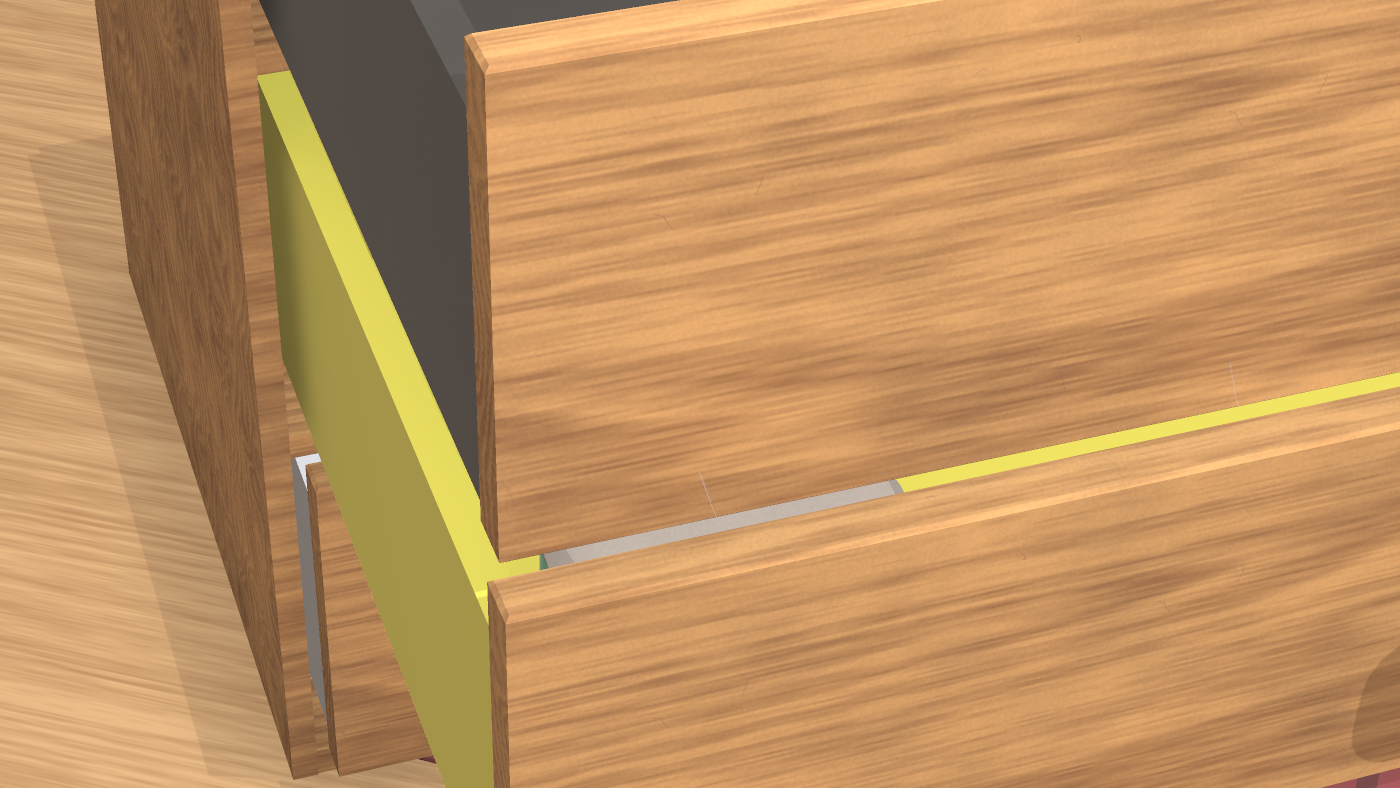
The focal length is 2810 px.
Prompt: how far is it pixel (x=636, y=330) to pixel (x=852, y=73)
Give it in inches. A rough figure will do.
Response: 2 in

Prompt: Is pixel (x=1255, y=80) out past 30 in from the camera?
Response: no

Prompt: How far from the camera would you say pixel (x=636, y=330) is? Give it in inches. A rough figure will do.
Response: 19 in

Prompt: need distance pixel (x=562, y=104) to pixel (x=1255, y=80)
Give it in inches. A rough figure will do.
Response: 5 in

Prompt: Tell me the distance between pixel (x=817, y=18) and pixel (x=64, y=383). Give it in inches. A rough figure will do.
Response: 21 in

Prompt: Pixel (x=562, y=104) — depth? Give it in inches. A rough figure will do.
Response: 18 in

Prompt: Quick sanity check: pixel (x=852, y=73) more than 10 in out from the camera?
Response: yes

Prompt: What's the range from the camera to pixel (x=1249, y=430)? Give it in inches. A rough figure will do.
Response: 22 in

